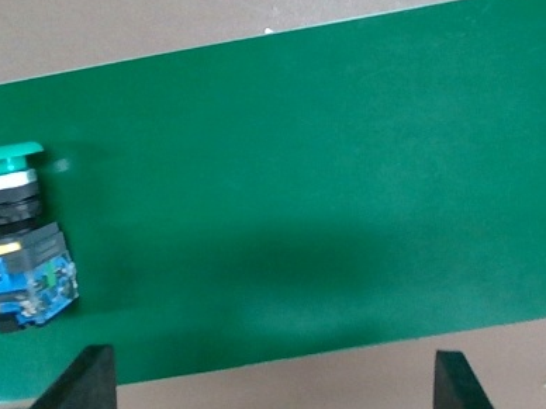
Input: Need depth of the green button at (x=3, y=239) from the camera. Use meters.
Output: Approximately 0.241 meters.
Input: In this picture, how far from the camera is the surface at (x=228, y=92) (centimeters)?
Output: Approximately 24.5 centimeters.
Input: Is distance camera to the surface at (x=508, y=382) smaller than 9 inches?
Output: No.
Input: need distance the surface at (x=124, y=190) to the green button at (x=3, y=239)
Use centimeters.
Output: Approximately 5.3 centimeters.
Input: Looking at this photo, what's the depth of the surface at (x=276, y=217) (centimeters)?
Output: Approximately 25.1 centimeters.
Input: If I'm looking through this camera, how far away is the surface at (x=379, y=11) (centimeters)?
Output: Approximately 29.9 centimeters.
